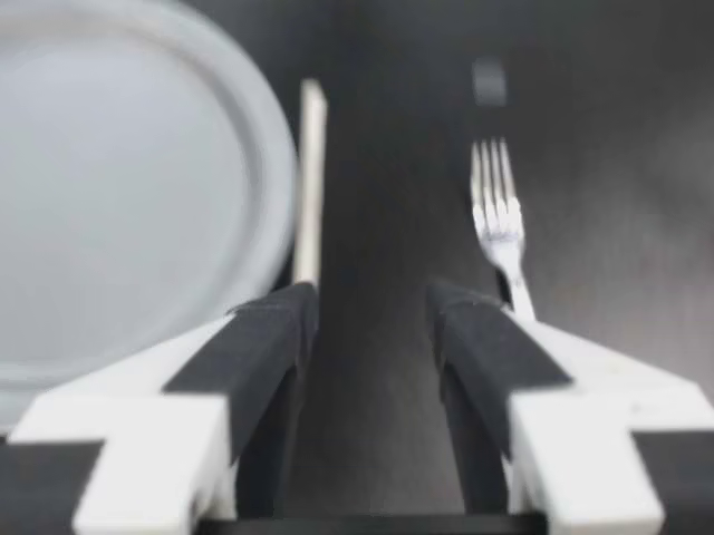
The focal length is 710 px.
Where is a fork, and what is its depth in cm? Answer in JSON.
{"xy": [494, 201], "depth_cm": 40.3}
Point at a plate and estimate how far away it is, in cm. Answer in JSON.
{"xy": [147, 149], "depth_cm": 39.3}
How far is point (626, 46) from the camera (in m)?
0.428
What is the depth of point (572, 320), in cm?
39.4
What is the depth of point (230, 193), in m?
0.394
